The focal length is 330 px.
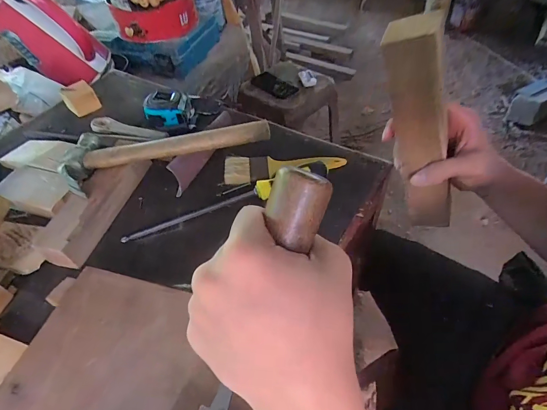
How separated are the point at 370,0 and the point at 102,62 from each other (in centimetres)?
216.6

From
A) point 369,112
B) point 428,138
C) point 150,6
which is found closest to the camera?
point 428,138

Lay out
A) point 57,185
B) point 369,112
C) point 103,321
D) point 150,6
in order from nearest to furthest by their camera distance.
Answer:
1. point 103,321
2. point 57,185
3. point 150,6
4. point 369,112

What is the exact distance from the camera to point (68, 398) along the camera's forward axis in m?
0.29

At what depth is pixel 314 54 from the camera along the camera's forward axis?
202.7 centimetres

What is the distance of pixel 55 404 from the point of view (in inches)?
11.50

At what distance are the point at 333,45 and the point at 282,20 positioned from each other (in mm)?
365

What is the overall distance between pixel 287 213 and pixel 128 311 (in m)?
0.24

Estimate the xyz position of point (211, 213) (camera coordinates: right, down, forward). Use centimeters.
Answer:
(-8.3, 1.1, 44.6)

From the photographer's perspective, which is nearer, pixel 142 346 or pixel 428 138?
pixel 142 346

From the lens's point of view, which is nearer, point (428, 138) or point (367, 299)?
point (428, 138)

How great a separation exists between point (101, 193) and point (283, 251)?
0.35 m

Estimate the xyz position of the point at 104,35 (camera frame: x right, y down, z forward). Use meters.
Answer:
(-0.456, -0.457, 0.901)

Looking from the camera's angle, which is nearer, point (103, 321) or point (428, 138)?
point (103, 321)

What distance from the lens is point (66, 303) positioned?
1.139 feet

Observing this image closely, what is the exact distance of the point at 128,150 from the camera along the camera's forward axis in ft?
1.45

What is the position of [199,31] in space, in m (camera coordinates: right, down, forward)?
(-0.214, -0.506, 0.972)

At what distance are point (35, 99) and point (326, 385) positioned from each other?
2.624 feet

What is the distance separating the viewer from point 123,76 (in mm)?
681

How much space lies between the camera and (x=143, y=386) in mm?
296

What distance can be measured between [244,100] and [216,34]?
22.6 cm

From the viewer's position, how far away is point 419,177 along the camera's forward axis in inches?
14.57

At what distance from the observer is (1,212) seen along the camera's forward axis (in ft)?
1.40
